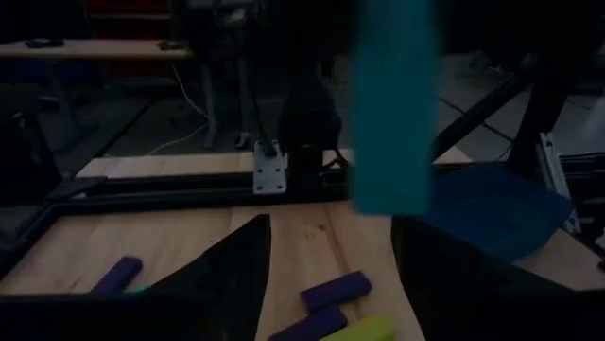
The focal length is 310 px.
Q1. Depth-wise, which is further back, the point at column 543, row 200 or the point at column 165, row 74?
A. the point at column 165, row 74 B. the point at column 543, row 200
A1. A

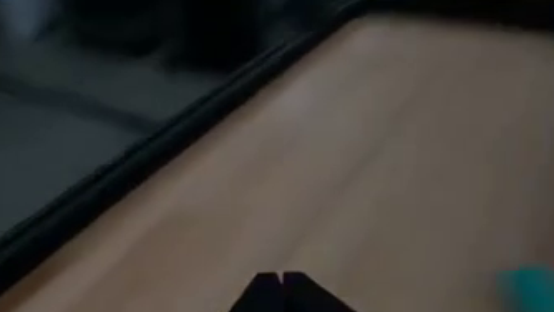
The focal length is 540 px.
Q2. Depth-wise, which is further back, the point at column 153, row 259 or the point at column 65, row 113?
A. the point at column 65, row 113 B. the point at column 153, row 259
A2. A

